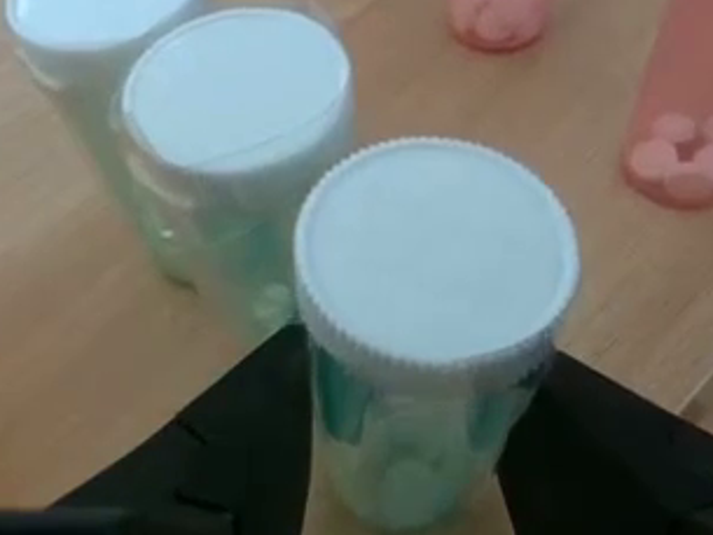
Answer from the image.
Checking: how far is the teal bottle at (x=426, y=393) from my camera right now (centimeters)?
Close to 7.1 cm.
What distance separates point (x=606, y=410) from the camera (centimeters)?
It's roughly 7.9 cm from the lens.
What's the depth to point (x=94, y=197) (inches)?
6.1 in.
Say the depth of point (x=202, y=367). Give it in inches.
Estimated at 5.2 in.
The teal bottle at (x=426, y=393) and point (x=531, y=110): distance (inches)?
approx 4.1 in
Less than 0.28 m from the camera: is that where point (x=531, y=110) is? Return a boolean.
True
